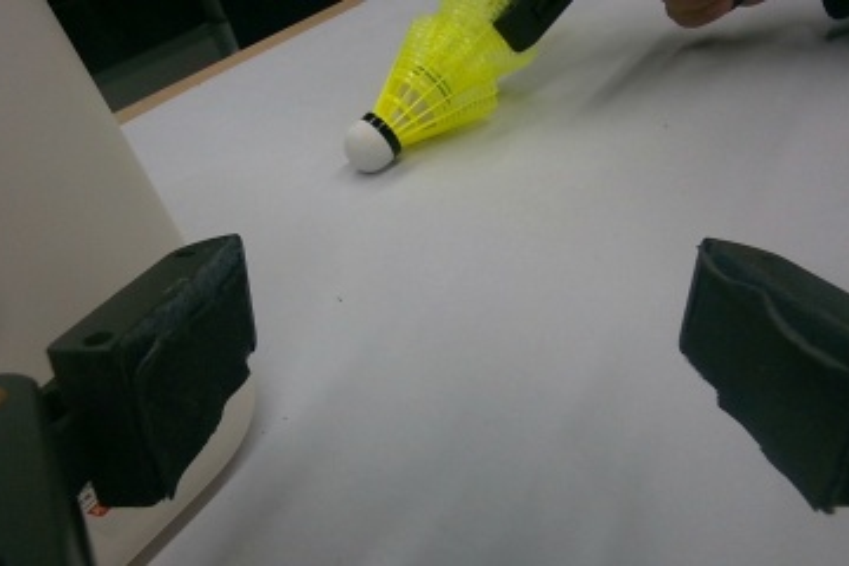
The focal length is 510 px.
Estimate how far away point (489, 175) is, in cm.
25.8
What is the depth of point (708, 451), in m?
0.139
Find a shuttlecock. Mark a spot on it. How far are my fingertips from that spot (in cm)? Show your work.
Where the fingertips would meet: pixel (479, 292), depth ~ 11.2 cm
Shuttlecock: pixel (456, 55), depth ~ 27.6 cm
Forward = object depth - fingertip depth = 27.6 - 11.2 = 16.4 cm
Right of the fingertips ~ 0.2 cm
Down from the fingertips ~ -12.5 cm
Total distance = sqrt(forward**2 + right**2 + down**2) = sqrt(16.4**2 + 0.2**2 + (-12.5)**2) = 20.6 cm
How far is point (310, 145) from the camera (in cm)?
31.5
